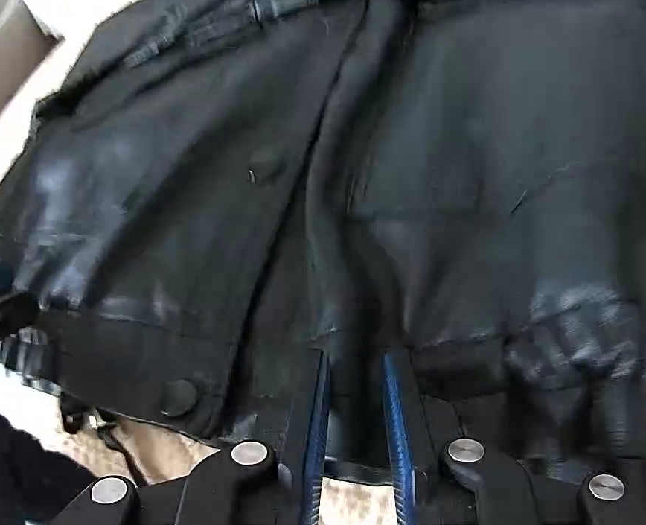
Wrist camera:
Depth estimate for pixel (100, 83), please. Measure in inches. A rough figure will do.
13 in
Depth estimate for pixel (449, 2), please. Measure in inches. A rough figure will do.
9 in
Depth estimate for pixel (586, 45), please. Measure in inches. A rough figure will do.
6 in
Depth estimate for pixel (140, 74), please. Measure in inches. A rough figure will do.
12 in
Depth estimate for pixel (612, 243), please. Measure in inches. A rough figure will do.
4 in
Depth estimate for pixel (451, 340), please. Measure in inches. A rough figure will do.
5 in
How long would a straight line from pixel (449, 2) to pixel (612, 243) be? Measure in inches. A rough figure will do.
7 in
